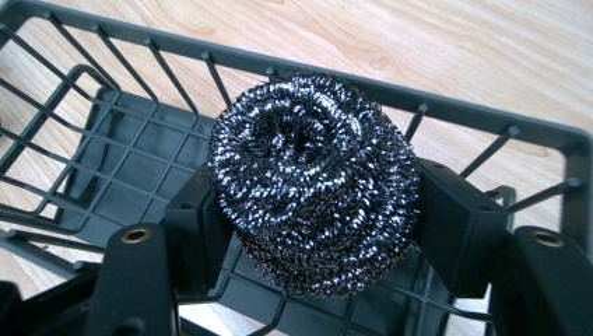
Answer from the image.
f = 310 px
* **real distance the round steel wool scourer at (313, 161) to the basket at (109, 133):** 16.2 cm.
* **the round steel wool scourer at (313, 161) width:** 4.9 cm.
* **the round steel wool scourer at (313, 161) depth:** 7.4 cm.
